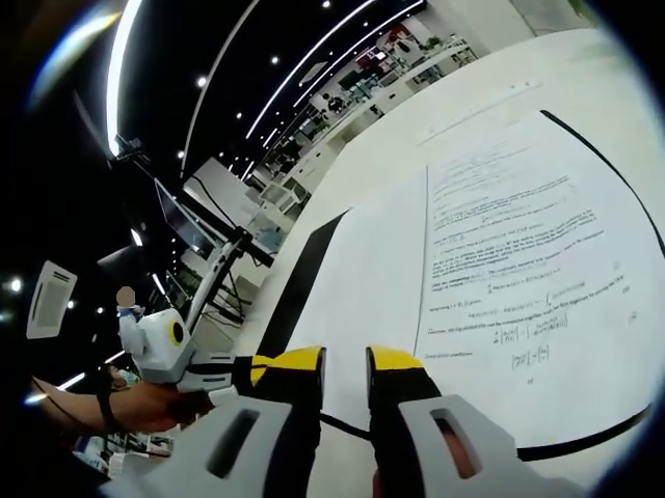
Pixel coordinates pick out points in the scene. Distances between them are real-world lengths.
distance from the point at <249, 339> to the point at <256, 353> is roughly 0.070 m
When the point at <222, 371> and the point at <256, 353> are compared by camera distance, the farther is the point at <256, 353>.
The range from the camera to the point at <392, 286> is 0.186 m.
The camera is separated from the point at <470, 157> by 0.202 m.
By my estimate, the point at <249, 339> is 0.384 m from the camera.
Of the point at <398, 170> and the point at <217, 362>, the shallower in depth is the point at <217, 362>.
